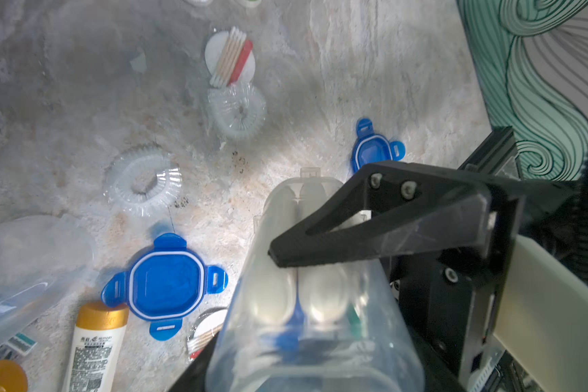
To grasp the blue clip-lock plastic lid seen at 166,284, the jaws have to slide left.
Along where the gripper points, the separation between its tips and the blue clip-lock plastic lid seen at 166,284 is 14.5 cm.
The orange-gold cap seen at 98,316 lies to the gripper's left.
To reach the blue cover seen at 373,148, the hand has to go right.
For the fingertips to be even with the orange-gold cap seen at 98,316, the arm must advance 10.0 cm.
Along the gripper's pointing direction, the blue cover seen at 373,148 lies ahead of the fingertips by 32.6 cm.
